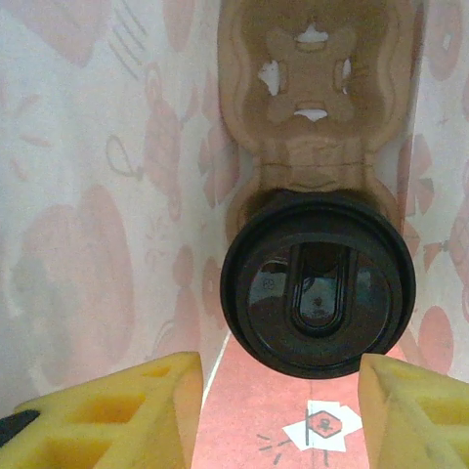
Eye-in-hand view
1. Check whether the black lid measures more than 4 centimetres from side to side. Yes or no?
yes
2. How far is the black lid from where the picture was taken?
approx. 16.6 centimetres
